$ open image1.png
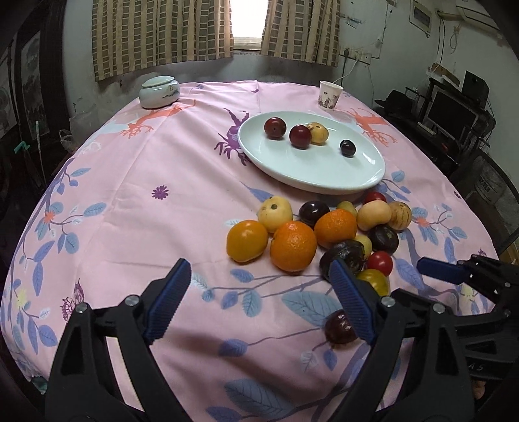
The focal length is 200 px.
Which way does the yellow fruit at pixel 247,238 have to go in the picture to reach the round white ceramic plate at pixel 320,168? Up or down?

up

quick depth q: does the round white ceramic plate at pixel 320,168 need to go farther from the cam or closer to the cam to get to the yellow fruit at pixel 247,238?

closer

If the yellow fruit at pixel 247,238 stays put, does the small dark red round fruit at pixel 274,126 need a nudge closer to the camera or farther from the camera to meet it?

closer

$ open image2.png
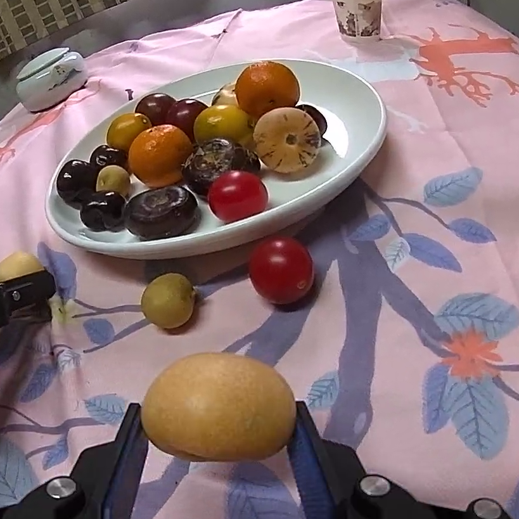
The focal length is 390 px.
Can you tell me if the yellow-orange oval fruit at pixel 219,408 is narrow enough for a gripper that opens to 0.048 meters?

yes

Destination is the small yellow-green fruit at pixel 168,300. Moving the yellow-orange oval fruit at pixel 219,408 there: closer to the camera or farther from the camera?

farther

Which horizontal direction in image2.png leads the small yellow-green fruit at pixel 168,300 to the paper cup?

right

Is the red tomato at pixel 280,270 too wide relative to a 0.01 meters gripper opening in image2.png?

yes

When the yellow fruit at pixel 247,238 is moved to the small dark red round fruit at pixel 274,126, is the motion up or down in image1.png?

up

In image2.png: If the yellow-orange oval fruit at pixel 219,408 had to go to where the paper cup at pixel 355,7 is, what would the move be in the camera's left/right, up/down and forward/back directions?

right 0.160 meters, up 0.384 meters and forward 0.236 meters

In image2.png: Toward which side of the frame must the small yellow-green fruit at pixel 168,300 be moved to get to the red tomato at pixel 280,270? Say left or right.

right

